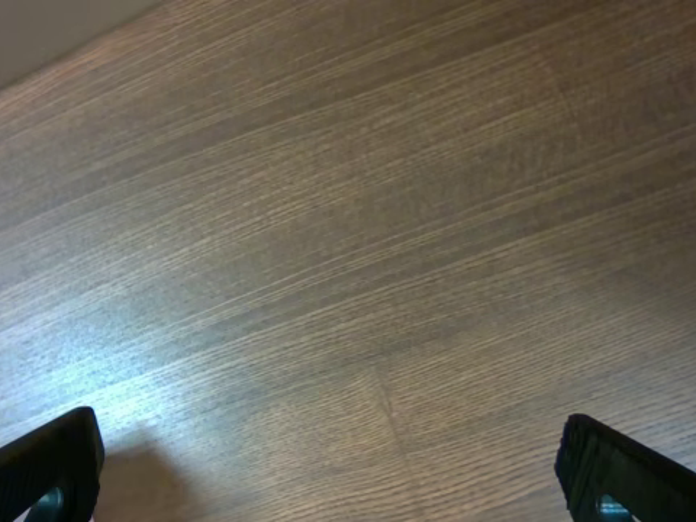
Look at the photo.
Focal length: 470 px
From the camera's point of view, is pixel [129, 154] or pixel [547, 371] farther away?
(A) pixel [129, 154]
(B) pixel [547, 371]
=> (A)
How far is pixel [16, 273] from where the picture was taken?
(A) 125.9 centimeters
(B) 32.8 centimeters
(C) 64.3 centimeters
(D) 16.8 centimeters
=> (B)
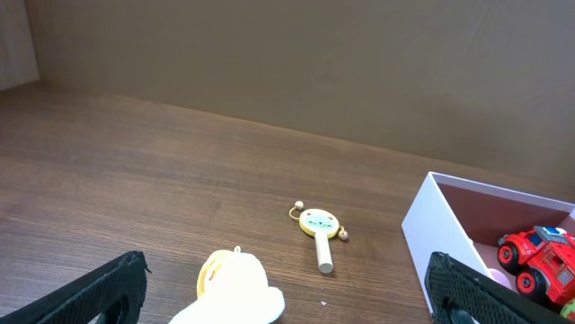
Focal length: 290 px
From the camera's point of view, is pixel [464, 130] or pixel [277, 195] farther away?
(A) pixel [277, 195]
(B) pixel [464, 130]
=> (B)
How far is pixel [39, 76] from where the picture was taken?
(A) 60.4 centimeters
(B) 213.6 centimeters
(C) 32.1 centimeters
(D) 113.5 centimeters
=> (A)
